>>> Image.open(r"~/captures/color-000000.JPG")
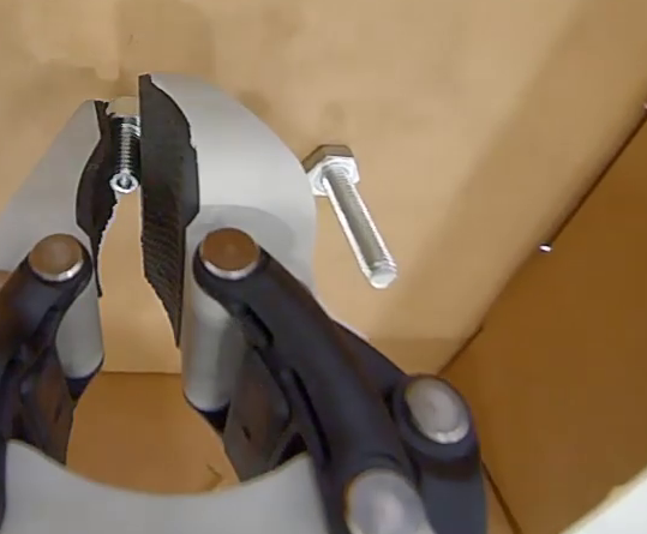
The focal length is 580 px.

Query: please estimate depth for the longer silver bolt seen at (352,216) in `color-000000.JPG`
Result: 0.150 meters
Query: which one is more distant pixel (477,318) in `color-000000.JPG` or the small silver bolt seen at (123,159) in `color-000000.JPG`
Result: pixel (477,318) in `color-000000.JPG`
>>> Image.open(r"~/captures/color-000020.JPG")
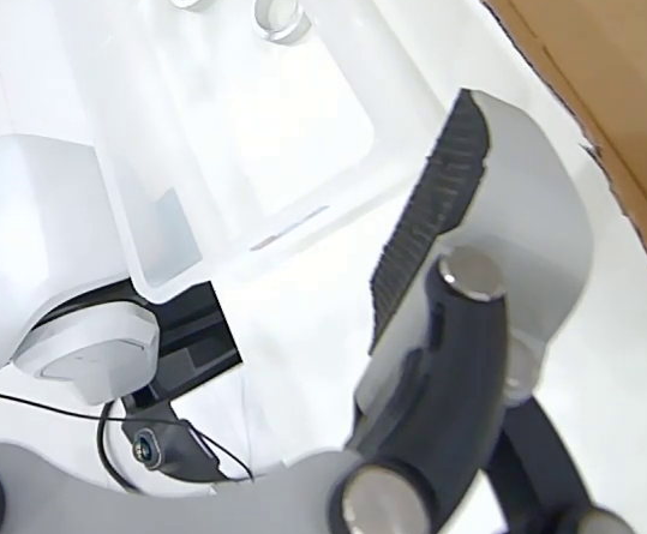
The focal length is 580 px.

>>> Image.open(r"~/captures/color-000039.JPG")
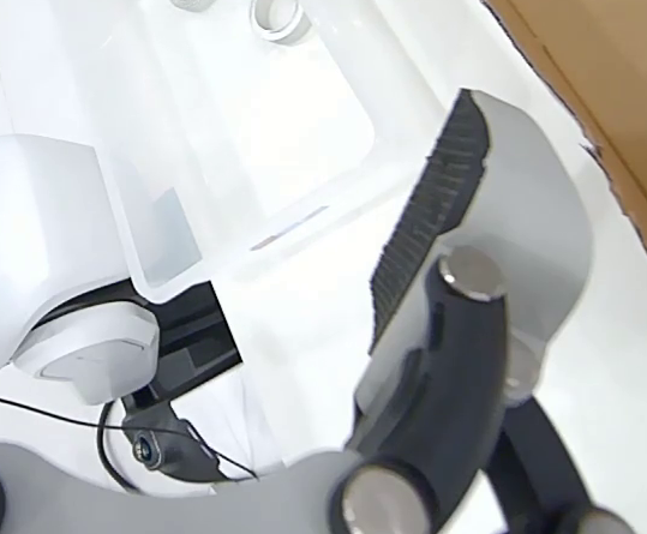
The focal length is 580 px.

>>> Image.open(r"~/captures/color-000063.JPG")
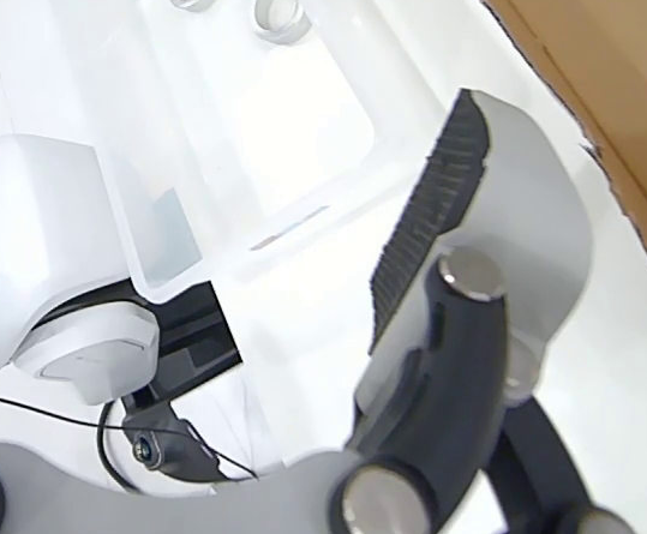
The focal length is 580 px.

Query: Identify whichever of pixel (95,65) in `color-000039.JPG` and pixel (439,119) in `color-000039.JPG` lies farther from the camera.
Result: pixel (95,65) in `color-000039.JPG`
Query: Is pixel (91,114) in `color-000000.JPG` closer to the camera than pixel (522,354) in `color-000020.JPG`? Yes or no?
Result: no
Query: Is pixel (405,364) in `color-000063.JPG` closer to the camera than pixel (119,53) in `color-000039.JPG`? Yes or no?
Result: yes
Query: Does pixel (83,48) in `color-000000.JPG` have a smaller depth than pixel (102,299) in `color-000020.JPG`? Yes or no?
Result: yes
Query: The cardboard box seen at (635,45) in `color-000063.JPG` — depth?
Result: 0.295 meters
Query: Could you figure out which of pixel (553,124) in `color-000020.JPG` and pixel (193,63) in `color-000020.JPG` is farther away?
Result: pixel (193,63) in `color-000020.JPG`
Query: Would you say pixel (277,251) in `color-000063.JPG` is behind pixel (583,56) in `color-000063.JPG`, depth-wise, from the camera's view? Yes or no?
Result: yes
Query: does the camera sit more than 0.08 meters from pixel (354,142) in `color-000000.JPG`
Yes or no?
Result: yes
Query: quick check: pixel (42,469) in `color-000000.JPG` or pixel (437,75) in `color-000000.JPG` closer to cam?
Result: pixel (42,469) in `color-000000.JPG`
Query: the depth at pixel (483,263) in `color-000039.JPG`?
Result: 0.083 meters
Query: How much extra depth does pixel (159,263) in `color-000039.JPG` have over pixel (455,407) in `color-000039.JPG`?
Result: 0.302 meters
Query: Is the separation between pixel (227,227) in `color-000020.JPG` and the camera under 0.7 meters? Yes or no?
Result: yes
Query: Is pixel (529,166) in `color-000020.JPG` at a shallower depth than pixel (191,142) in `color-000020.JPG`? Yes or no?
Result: yes
